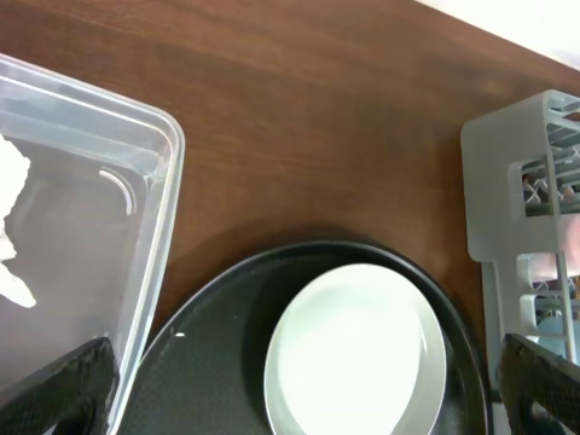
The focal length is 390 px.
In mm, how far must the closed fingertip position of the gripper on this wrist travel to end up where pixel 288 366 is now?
261

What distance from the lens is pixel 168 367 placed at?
30.3 cm

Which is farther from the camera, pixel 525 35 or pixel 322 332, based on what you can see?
pixel 525 35

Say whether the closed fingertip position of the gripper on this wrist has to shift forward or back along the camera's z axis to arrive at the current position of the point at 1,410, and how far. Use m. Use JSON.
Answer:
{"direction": "back", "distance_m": 0.031}

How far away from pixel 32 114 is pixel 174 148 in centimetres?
11.8

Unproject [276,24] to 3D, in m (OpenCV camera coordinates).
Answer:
(-0.013, -0.194, 0.396)

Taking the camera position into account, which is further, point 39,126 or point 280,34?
point 280,34

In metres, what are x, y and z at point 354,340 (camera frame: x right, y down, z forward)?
(0.061, 0.115, 0.364)

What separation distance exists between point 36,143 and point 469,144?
1.419 feet

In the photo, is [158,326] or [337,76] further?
[337,76]

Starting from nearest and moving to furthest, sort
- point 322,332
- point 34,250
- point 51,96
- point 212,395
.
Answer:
point 51,96, point 34,250, point 212,395, point 322,332

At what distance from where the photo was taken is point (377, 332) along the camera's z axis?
0.38 metres

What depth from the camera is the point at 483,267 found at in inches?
16.89

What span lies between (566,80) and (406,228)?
41.5cm

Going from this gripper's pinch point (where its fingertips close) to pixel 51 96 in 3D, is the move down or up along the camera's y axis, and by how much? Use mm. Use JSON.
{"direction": "up", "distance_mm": 101}

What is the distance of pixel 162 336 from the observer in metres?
0.29

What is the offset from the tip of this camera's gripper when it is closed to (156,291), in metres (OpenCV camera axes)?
(-0.076, 0.006, 0.121)

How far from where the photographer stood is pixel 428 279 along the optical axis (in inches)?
15.21

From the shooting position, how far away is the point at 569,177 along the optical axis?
1.665 ft

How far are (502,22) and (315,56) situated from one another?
29.2cm

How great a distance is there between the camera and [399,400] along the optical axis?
37.2cm

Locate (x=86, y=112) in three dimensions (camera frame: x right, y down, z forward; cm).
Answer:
(-12.1, -6.2, 23.9)

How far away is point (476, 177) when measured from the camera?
17.38 inches

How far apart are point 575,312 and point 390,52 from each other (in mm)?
400

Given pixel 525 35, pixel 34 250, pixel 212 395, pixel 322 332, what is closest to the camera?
pixel 34 250

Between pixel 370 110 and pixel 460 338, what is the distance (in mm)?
262

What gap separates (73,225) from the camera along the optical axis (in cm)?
29.4
